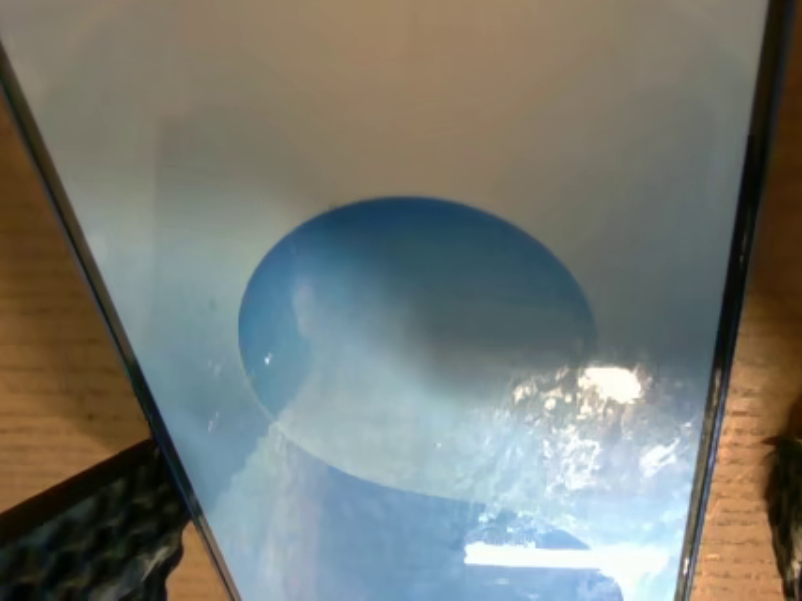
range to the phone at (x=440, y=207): 2.8 inches
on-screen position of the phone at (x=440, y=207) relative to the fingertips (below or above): above
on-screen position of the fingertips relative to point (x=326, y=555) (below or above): above
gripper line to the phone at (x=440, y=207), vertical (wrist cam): up: 1.8 inches
